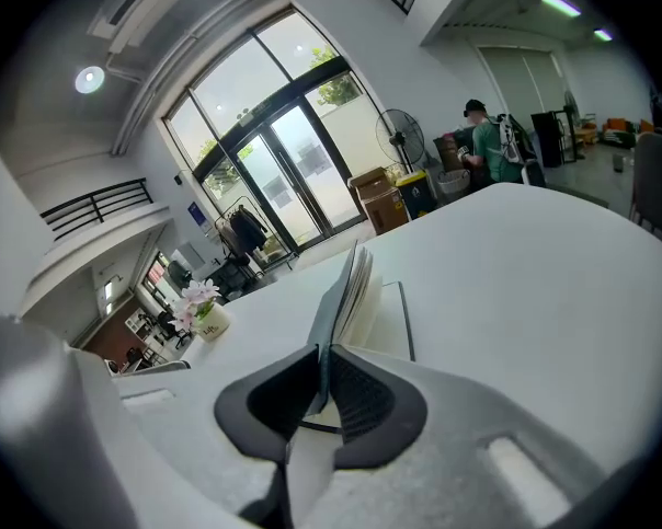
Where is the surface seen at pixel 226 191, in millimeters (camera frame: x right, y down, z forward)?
(-2065, -1460, 2794)

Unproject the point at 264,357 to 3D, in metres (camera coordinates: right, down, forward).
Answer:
(-0.127, 0.181, 0.283)

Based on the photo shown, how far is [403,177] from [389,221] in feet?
1.978

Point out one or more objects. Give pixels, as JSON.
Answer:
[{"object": "cover", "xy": [340, 294]}, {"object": "white page block", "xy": [371, 298]}]

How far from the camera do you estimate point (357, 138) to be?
88.90 inches

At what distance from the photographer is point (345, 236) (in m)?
2.809

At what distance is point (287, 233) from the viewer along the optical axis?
3.173 meters

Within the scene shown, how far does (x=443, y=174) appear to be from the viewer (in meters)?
1.692

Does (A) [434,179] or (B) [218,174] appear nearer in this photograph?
(A) [434,179]

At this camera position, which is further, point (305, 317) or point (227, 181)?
point (227, 181)

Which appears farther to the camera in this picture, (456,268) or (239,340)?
(239,340)

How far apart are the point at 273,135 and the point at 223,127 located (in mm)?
1072

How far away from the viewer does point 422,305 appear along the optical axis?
0.721ft

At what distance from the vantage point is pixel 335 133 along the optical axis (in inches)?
88.13

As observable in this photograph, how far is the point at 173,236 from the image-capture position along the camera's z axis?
119.57 inches

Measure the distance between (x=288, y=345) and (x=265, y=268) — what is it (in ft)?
11.823

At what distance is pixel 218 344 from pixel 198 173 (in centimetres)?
381.1

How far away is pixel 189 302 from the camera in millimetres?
358
